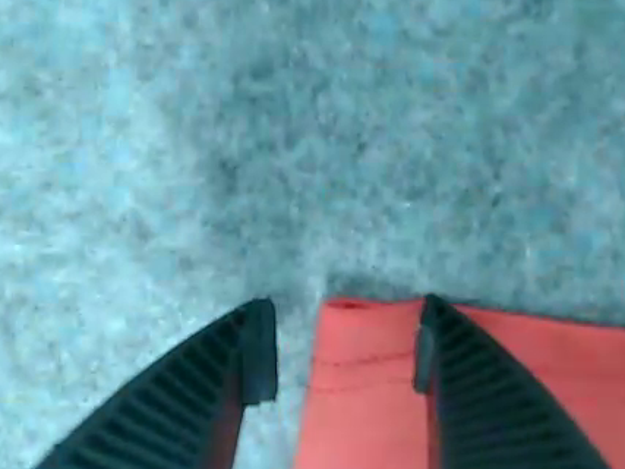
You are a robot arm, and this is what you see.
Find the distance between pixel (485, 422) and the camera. Pixel (485, 422) sits about 96 mm away.
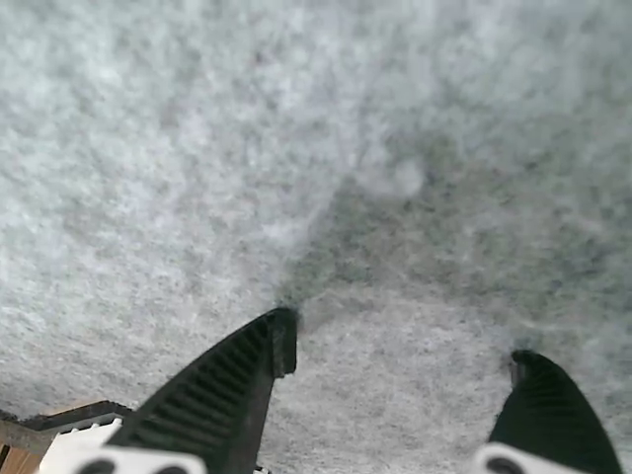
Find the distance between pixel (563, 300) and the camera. Pixel (563, 300) sits about 93 mm away.
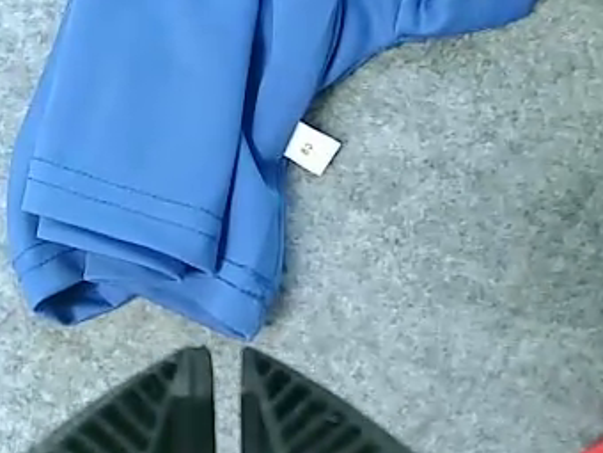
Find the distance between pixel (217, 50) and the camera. Pixel (217, 50) sits about 216 mm away.
